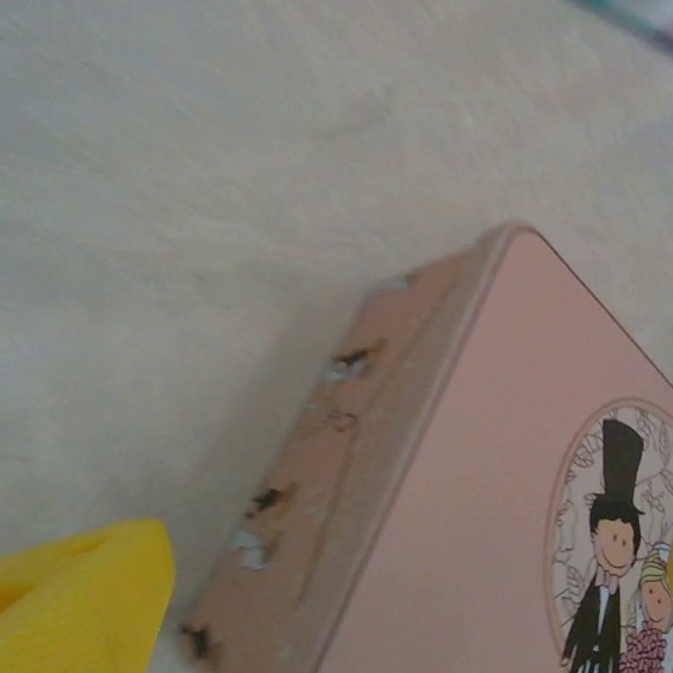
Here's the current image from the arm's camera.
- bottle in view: 0
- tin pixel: (494, 478)
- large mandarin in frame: 0
